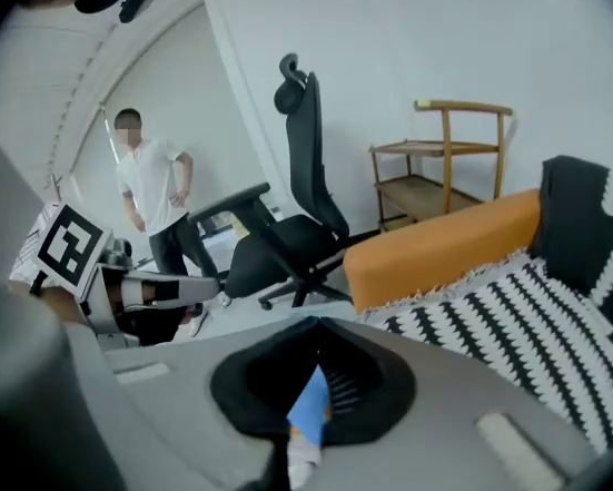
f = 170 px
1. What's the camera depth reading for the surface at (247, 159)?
~1.111 metres
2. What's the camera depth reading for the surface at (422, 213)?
~0.571 metres
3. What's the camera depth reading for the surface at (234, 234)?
~1.387 metres
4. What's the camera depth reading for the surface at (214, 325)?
~1.131 metres
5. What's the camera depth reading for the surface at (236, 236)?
~1.331 metres
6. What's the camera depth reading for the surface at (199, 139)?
~1.048 metres
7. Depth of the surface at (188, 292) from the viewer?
~0.140 metres
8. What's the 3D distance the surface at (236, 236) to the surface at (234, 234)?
~0.075 metres
